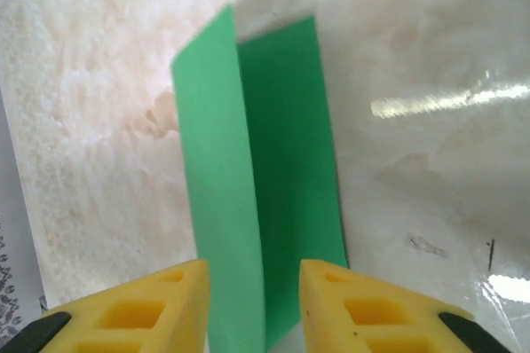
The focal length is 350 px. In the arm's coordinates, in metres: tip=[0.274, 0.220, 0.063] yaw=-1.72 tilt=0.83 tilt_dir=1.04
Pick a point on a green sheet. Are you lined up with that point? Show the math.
Green sheet: at (256, 131)
Where the gripper would land if lowered straight down: (358, 220)
Gap right in the image ≈ -0.052 m
Gap up in the image ≈ 0.029 m
Image right, in the arm's axes = (cos(yaw), sin(yaw)) = (cos(-1.72), sin(-1.72)) = (-0.149, -0.989)
Image up, in the arm's axes = (-sin(yaw), cos(yaw)) = (0.989, -0.149)
Move = gap right × image right + gap up × image up = -0.052 × (-0.149, -0.989) + 0.029 × (0.989, -0.149) = (0.036, 0.047) m
Goal = tip + move = (0.274, 0.220) + (0.036, 0.047) = (0.310, 0.267) m
Distance to move = √(0.036² + 0.047²) = 0.059 m
Lined up (within 0.02 m)? 0.059 ≥ 0.02, so no
